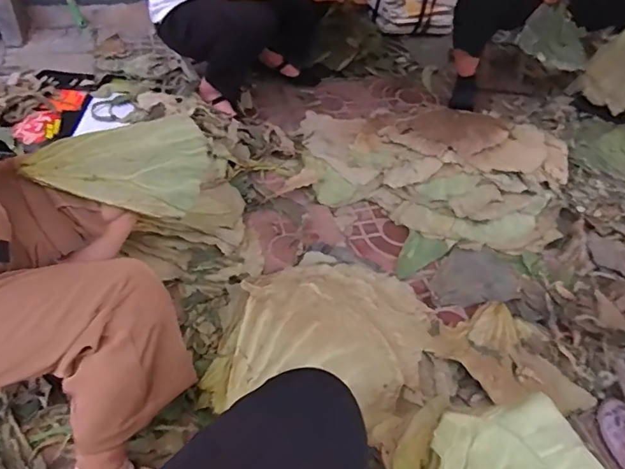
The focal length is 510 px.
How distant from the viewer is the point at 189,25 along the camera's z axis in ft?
5.089

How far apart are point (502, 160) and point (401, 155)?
11.34 inches

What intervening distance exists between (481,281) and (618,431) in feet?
1.385

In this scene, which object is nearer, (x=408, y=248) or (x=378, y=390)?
(x=378, y=390)

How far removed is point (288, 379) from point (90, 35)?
1.986 metres

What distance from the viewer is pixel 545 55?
1.588m

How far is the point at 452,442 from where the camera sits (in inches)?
24.99

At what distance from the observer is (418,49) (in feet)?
7.406

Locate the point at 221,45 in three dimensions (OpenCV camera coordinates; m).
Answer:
(-0.264, -0.547, 1.457)

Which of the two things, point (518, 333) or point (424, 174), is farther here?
point (424, 174)

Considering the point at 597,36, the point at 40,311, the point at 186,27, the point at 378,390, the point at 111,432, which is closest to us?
the point at 40,311

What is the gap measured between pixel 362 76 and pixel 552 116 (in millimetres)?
722

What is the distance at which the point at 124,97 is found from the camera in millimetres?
1763

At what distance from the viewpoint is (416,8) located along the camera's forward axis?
2260 mm

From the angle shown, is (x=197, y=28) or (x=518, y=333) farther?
(x=197, y=28)

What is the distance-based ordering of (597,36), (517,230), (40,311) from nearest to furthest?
(40,311) < (517,230) < (597,36)

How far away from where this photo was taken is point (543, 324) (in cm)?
119.6

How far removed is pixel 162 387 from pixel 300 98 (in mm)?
1427

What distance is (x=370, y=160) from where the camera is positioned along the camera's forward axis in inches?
60.01

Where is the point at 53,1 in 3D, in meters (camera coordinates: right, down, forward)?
(-1.100, -0.990, 2.126)

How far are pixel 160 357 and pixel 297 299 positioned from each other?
35.3 centimetres

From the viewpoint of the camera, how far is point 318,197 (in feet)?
4.797

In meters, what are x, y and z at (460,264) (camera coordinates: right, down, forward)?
(0.385, 0.079, 1.326)
